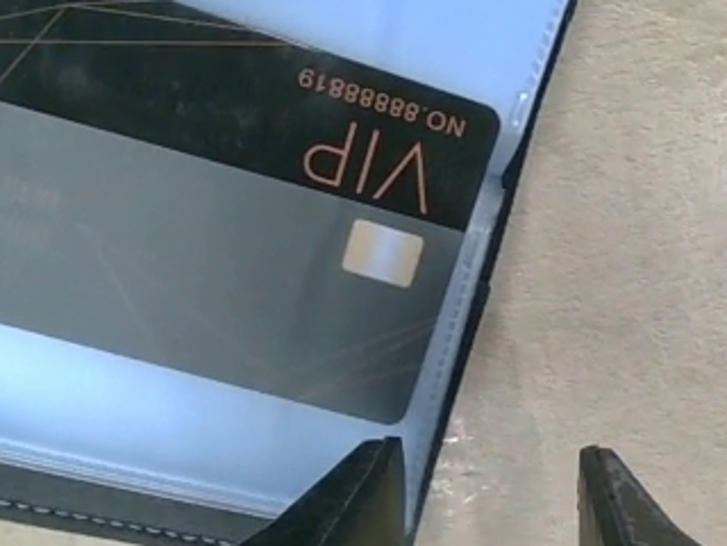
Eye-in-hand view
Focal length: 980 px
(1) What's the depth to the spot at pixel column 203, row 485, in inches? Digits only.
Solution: 6.5
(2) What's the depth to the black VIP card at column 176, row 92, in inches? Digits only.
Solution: 5.8
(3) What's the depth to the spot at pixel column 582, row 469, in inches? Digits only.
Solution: 5.0
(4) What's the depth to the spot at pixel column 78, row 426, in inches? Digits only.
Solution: 6.4
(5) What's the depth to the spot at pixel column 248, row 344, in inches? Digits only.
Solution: 6.2
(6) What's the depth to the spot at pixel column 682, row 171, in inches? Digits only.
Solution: 6.3
